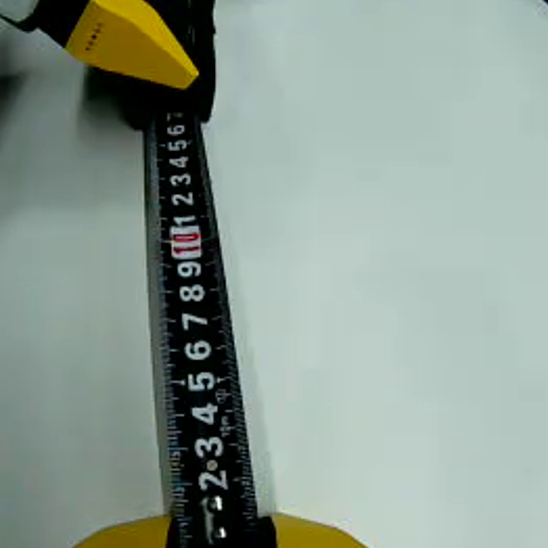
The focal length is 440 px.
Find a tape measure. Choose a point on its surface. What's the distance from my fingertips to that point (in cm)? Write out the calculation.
Where the fingertips would meet: pixel (235, 497), depth ~ 12.5 cm
Tape measure: pixel (201, 408), depth ~ 11.9 cm
Forward = object depth - fingertip depth = 11.9 - 12.5 = -0.6 cm
Right of the fingertips ~ -1.0 cm
Down from the fingertips ~ -3.0 cm
Distance = sqrt(forward**2 + right**2 + down**2) = sqrt((-0.6)**2 + (-1.0)**2 + (-3.0)**2) = 3.2 cm
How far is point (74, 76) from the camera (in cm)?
20.9
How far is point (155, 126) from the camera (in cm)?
17.8
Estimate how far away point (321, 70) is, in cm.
20.4
